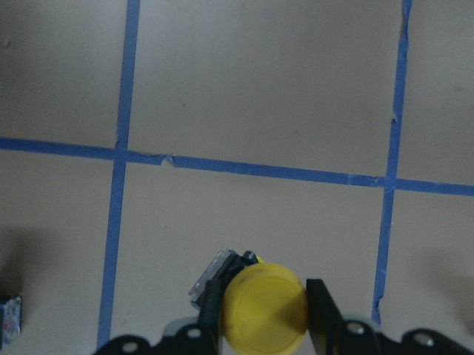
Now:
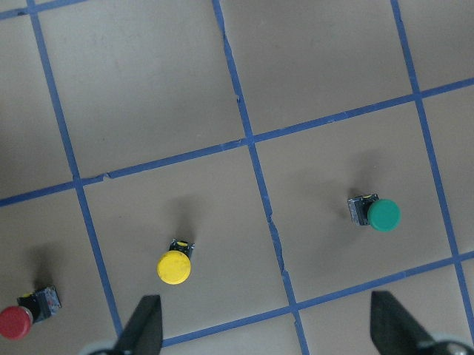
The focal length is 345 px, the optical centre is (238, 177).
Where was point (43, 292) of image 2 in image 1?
[4, 306]
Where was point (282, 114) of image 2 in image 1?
[444, 163]
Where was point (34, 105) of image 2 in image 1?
[98, 14]
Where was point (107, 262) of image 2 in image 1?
[120, 289]
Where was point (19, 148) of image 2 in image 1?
[50, 69]
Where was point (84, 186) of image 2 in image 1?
[129, 164]
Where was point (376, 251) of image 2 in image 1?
out of view
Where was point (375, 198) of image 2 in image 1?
out of view
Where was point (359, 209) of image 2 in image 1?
out of view
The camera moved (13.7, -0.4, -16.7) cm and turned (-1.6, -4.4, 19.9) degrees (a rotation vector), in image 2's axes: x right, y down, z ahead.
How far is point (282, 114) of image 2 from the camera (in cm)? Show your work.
Same point in image 1: (444, 163)
Lens distortion: small
With the camera's turn undone = (444, 163) rotated by (1.6, 4.4, -19.9) degrees = (462, 75)
Parallax in x = 462 - 282 = 180 px
Pixels from centre = 462 - 238 = 224 px
Depth = (focal length * move right - pixels from centre * move ahead) / parallax = (345 * 13.7 - 224 * (-16.7)) / 180 = (4726.5 - (-3740.8)) / 180 = 8467.3 / 180 = 47.0 cm
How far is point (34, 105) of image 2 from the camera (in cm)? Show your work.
Same point in image 1: (98, 14)
Lens distortion: small
With the camera's turn undone = (98, 14) rotated by (1.6, 4.4, -19.9) degrees = (79, 60)
Parallax in x = 79 - 34 = 45 px
Pixels from centre = 79 - 238 = -159 px
Depth = (focal length * move right - pixels from centre * move ahead) / parallax = (345 * 13.7 - (-159) * (-16.7)) / 45 = (4726.5 - 2655.3) / 45 = 2071.2 / 45 = 46.0 cm
